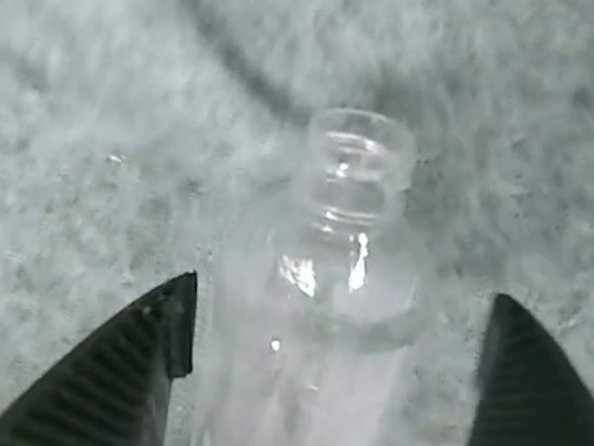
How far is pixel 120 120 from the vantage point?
0.132 metres

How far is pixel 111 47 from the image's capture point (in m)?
0.125

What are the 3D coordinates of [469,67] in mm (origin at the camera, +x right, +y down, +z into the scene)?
(34, -31, 127)

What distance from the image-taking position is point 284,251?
0.443ft

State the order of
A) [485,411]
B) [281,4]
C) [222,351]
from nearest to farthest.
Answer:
[485,411] → [281,4] → [222,351]

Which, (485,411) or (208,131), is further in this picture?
(208,131)

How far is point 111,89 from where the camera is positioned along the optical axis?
0.423 ft

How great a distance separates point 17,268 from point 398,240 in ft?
0.292

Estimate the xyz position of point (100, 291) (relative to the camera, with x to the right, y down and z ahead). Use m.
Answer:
(-0.047, 0.016, 0.154)

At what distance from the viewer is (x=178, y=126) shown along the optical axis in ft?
0.437

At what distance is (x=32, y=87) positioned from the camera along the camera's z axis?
12.9cm

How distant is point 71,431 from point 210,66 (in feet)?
0.235

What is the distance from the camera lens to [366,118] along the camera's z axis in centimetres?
13.2

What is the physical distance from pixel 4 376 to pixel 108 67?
0.090 m

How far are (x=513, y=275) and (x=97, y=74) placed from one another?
0.336 feet

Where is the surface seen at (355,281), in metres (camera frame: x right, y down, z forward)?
(0.012, 0.012, 0.138)

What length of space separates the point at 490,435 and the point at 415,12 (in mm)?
76

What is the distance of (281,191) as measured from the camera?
0.140 m

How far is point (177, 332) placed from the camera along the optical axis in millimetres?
119

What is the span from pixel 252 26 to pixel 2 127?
0.058 meters

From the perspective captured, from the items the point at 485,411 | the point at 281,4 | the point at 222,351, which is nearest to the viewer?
the point at 485,411

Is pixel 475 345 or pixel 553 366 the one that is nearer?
pixel 553 366

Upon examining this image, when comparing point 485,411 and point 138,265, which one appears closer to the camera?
point 485,411
